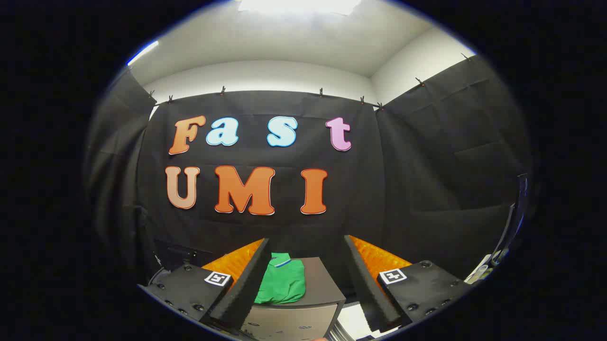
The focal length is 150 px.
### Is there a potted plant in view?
No, there is not.

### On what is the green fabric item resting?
The green fabric item is resting on top of a cabinet-like piece of furniture.

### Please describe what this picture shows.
A wide-angle view shows two gripper fingers with orange parts in front of a green cloth item on a cabinet, with black cloth behind bearing colourful letters that read "Fast UMI".

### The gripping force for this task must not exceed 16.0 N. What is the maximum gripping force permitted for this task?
The maximum permitted gripping force is 16.0 N.

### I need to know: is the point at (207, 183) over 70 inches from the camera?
no

